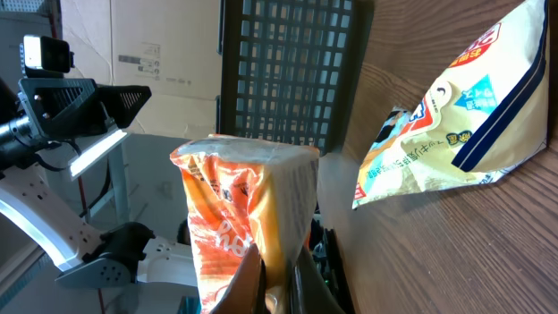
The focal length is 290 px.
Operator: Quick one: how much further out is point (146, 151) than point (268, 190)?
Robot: Depth-wise, point (146, 151) exceeds point (268, 190) by 382.2 cm.
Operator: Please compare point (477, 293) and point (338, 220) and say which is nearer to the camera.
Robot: In the comparison between point (477, 293) and point (338, 220), the closer to the camera is point (477, 293).
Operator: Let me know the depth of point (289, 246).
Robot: The depth of point (289, 246) is 8.4 cm.
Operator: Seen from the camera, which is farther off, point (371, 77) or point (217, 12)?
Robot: Depth comparison of point (371, 77) and point (217, 12): the farther is point (217, 12).
